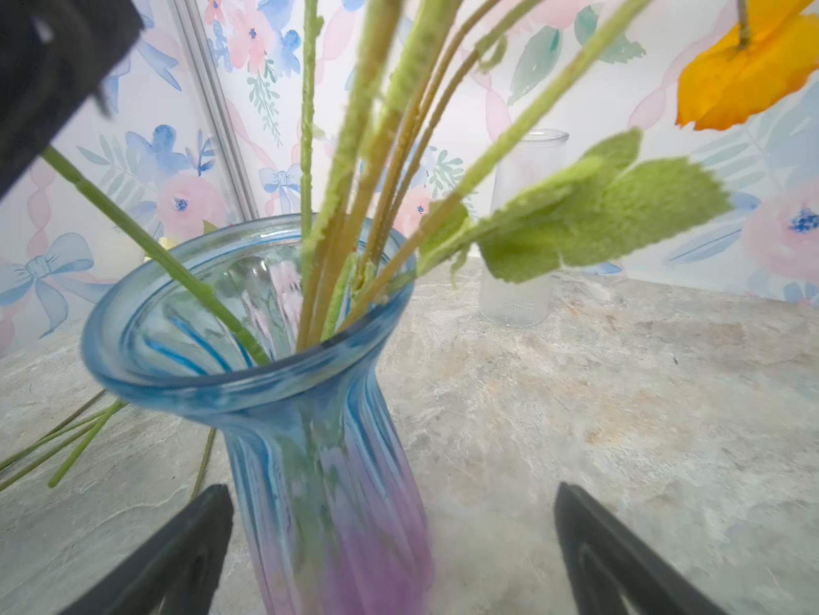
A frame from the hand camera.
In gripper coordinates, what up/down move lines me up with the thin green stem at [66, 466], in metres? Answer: Shift 0.155 m down.
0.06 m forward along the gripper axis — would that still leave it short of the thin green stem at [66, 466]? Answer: yes
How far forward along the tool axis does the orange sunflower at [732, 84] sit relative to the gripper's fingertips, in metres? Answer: Roughly 0.133 m ahead of the tips.
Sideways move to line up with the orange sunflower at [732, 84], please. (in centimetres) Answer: Estimate: 16.8 cm right.
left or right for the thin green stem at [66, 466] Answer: Pretty sure it's left.
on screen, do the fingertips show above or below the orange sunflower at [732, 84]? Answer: In the image, the fingertips are below the orange sunflower at [732, 84].
